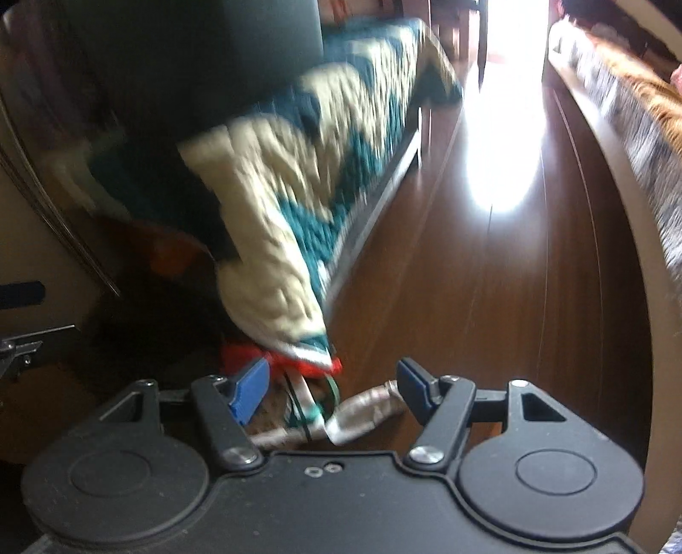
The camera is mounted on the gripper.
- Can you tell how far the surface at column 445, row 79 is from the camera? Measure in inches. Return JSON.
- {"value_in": 22.5}
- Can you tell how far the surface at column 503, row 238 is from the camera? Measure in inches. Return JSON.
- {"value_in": 23.6}
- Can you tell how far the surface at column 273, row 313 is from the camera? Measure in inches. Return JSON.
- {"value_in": 8.0}
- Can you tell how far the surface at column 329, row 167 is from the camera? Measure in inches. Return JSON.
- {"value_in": 11.2}
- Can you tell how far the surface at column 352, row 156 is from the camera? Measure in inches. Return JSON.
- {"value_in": 12.5}
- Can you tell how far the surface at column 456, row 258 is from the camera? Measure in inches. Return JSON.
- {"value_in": 23.1}
